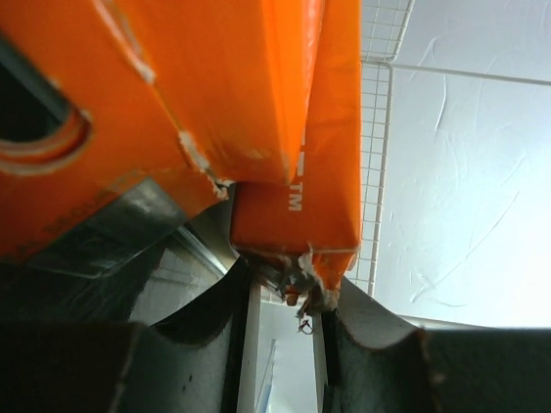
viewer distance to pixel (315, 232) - 3.3 inches
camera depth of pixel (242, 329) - 3.5 inches
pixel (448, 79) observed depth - 16.3 inches
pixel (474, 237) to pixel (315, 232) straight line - 18.3 inches
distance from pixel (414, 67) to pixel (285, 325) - 15.3 inches
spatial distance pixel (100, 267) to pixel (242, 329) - 1.3 inches
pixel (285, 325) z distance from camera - 22.3 inches
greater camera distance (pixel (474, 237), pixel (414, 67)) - pixel (474, 237)
